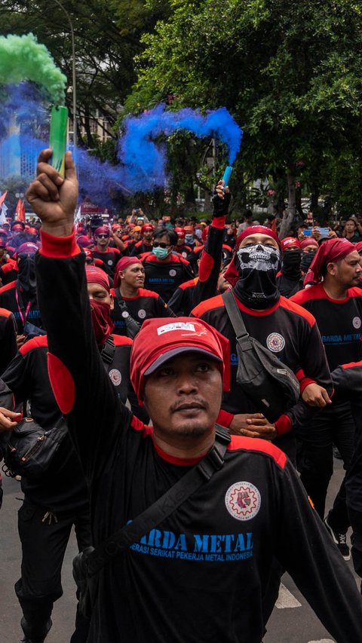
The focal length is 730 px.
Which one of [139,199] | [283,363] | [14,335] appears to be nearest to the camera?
[283,363]

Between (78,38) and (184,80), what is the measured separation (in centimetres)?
1920

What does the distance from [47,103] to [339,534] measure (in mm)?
4097

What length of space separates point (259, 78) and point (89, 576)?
13.5m

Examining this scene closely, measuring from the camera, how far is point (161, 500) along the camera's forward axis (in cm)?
197

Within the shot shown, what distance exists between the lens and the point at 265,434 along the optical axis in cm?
374

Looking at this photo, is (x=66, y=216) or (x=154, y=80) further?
(x=154, y=80)

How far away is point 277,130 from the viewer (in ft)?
45.7

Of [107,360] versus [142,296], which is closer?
[107,360]

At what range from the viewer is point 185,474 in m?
2.02

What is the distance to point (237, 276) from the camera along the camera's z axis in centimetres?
439

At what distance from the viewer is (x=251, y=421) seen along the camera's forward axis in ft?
12.3

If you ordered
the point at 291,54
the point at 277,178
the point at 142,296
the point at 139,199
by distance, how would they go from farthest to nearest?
the point at 139,199
the point at 277,178
the point at 291,54
the point at 142,296

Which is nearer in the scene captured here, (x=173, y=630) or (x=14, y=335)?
(x=173, y=630)

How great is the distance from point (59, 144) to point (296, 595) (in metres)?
3.95

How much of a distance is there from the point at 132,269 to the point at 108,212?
938 inches

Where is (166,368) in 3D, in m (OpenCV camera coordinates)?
(-0.04, 0.13, 2.04)

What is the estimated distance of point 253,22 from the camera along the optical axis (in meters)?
13.1

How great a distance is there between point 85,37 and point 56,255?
104 feet

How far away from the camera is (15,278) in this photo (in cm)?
987

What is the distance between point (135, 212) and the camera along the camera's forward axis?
21.2m

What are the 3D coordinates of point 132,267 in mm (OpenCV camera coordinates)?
(-490, -547, 7402)

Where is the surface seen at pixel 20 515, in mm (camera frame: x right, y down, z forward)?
(-847, 1024, 3883)
